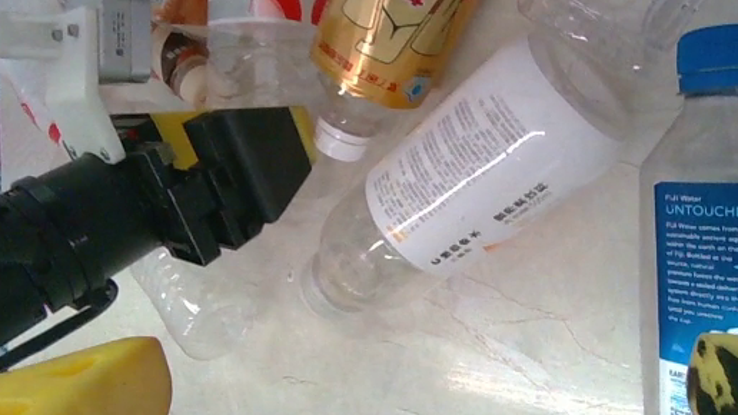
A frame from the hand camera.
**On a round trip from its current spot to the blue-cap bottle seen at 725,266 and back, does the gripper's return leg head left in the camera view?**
yes

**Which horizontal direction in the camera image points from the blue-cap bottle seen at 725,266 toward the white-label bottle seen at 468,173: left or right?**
left

